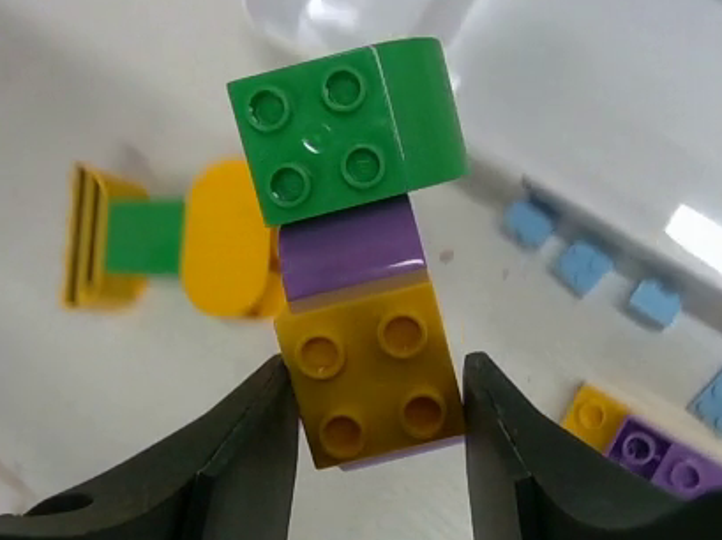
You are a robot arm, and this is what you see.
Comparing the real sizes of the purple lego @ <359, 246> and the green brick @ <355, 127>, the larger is the green brick.
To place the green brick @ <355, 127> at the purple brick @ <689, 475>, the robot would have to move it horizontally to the right in the image.
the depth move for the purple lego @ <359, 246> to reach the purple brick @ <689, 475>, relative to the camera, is farther
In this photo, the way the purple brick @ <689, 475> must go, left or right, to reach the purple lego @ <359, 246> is left.
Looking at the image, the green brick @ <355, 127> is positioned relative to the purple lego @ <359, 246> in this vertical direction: up.
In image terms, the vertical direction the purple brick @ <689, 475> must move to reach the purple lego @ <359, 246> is up.
